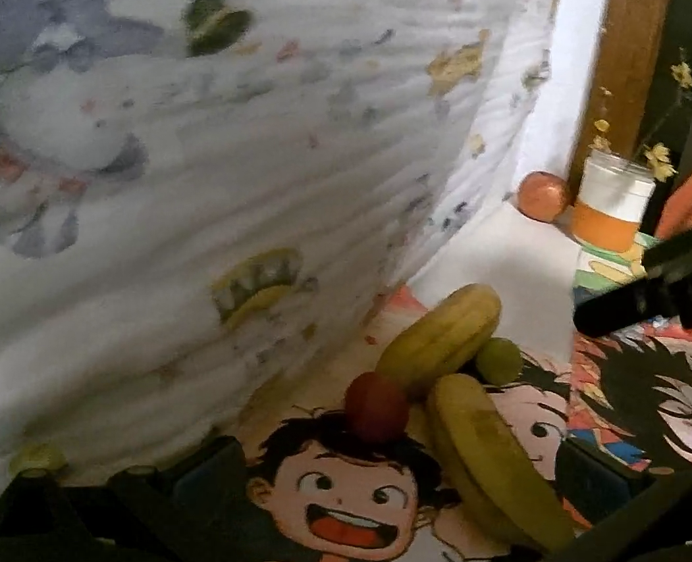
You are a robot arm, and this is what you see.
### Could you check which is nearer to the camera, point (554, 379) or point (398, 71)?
Point (398, 71)

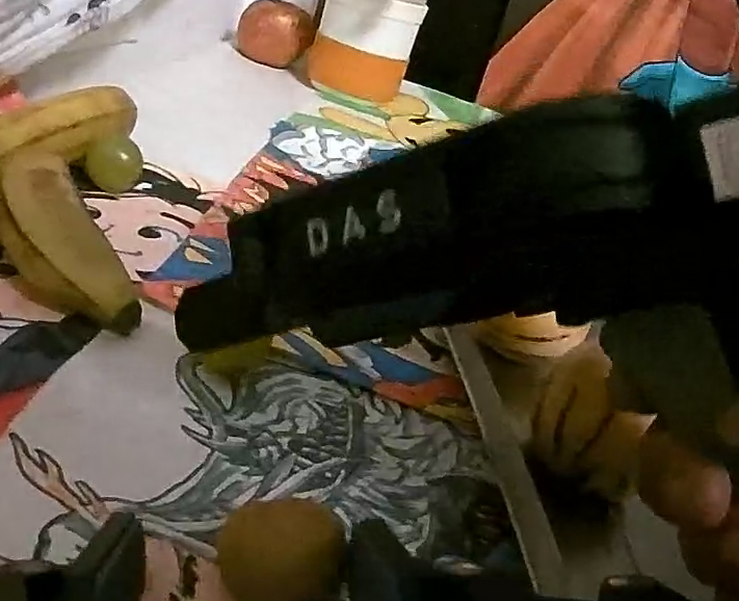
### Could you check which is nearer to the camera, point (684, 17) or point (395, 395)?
Point (395, 395)

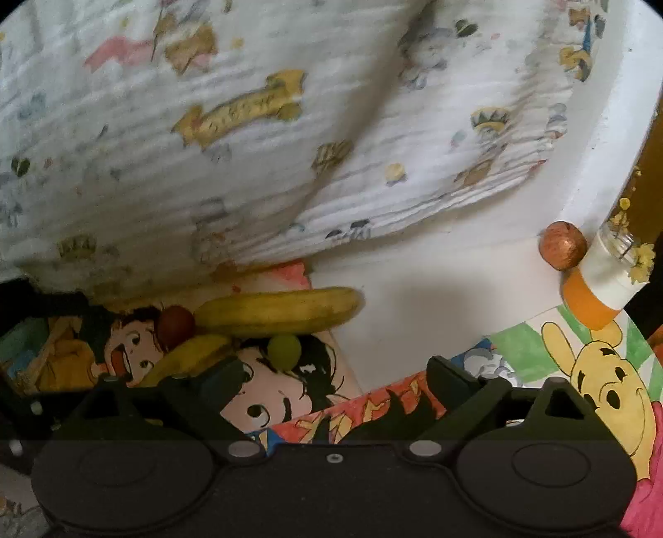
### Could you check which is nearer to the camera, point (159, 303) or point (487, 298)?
Point (159, 303)

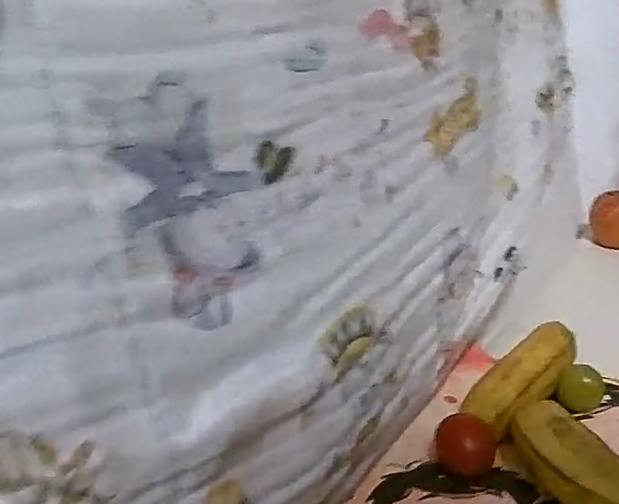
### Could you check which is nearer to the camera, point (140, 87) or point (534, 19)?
Point (140, 87)

